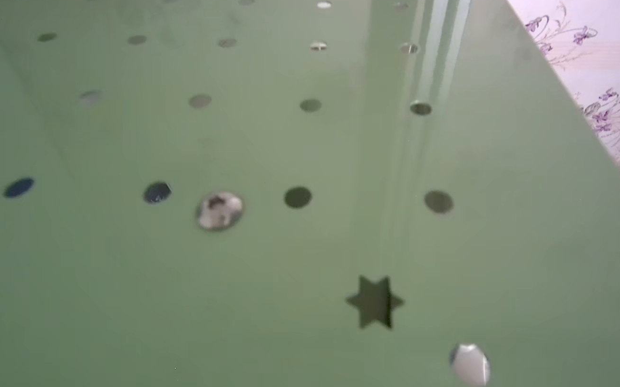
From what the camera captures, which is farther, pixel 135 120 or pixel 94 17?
pixel 94 17

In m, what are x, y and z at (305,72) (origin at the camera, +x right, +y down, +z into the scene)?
(-0.001, -0.034, 0.098)

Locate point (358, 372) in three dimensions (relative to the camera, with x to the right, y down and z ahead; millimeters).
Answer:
(8, 26, 49)

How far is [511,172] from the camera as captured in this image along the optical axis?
7.0 centimetres

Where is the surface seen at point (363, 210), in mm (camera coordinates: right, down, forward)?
(12, 3, 66)

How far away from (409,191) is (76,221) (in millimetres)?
69

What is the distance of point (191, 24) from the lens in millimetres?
119

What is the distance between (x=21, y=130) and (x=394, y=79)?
9.8 centimetres

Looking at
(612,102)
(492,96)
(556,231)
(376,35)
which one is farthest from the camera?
(612,102)

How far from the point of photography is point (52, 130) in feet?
0.286

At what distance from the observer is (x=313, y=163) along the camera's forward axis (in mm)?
75

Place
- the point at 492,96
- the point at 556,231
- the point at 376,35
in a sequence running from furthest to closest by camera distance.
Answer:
the point at 376,35 → the point at 492,96 → the point at 556,231

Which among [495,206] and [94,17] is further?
[94,17]

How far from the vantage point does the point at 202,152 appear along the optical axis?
80mm

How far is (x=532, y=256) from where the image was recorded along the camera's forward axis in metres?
0.057

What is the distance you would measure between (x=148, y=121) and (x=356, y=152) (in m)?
0.054

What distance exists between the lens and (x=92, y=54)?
109 mm

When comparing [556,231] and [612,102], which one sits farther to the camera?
[612,102]

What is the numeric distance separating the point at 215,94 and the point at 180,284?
0.053m

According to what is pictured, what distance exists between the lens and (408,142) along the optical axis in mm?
77

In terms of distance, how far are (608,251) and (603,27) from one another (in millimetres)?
443

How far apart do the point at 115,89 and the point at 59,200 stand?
0.037 meters

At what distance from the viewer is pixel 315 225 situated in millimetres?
65
